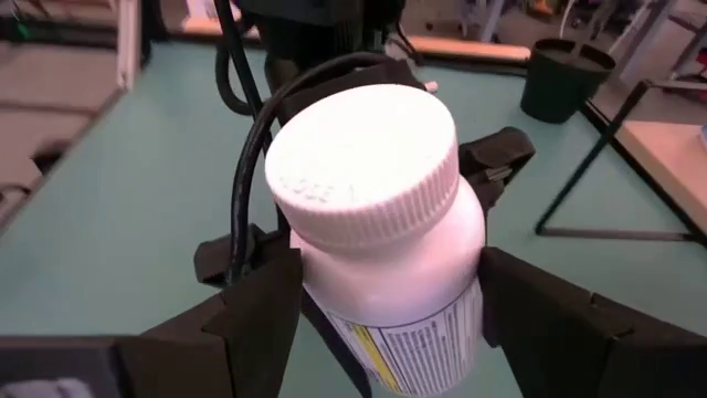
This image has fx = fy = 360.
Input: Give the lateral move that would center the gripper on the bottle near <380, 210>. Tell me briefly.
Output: I'd say 0.5 cm to the left.
